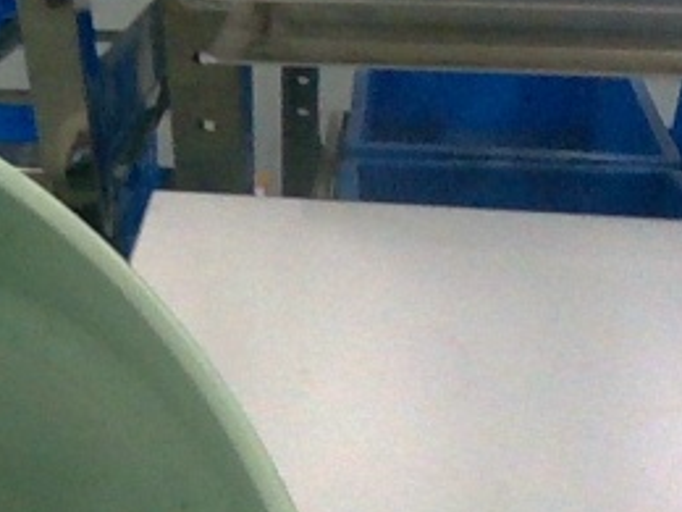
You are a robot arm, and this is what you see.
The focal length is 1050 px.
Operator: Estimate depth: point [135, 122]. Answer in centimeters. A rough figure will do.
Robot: 80 centimeters
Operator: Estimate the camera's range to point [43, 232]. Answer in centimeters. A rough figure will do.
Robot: 7 centimeters
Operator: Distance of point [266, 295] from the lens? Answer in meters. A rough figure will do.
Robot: 0.54 meters
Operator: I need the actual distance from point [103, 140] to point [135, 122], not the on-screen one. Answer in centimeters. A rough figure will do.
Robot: 8 centimeters
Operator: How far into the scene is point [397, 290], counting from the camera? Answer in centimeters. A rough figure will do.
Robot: 54 centimeters
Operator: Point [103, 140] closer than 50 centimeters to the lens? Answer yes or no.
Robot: no
